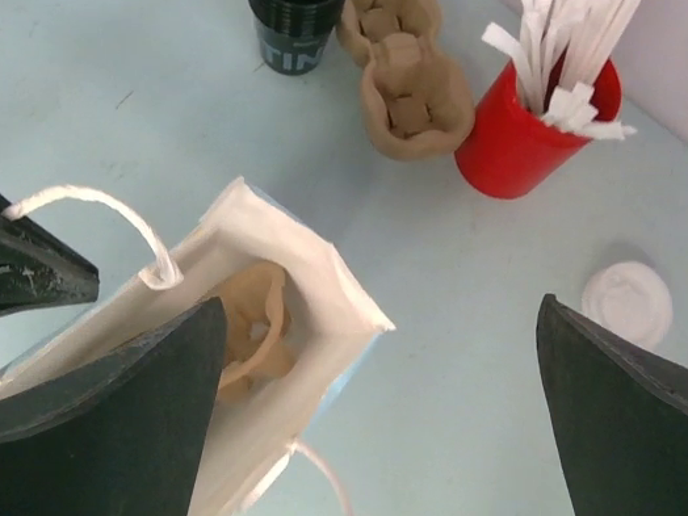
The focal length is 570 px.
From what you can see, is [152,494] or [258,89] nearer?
[152,494]

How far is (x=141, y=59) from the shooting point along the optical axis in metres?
0.583

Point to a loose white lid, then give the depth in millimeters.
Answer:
(626, 303), 567 millimeters

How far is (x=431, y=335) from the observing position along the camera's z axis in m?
0.556

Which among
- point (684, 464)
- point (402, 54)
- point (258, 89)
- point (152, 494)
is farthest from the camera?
point (258, 89)

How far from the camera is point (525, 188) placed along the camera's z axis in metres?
0.581

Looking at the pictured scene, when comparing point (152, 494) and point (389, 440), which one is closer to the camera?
point (152, 494)

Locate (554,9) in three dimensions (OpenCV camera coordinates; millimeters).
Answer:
(173, -203, 446)

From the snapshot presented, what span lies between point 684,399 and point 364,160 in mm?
527

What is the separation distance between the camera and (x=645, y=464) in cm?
8.6

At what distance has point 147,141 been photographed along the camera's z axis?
0.563 metres

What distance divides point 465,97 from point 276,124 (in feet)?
0.636

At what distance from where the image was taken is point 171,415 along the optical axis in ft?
0.374

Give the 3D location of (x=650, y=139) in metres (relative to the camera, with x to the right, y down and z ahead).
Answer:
(0.371, -0.143, 0.654)

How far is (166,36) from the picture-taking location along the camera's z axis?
593 millimetres

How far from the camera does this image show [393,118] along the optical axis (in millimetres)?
576

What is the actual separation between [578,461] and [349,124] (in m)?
0.520

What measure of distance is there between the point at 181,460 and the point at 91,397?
0.038 metres
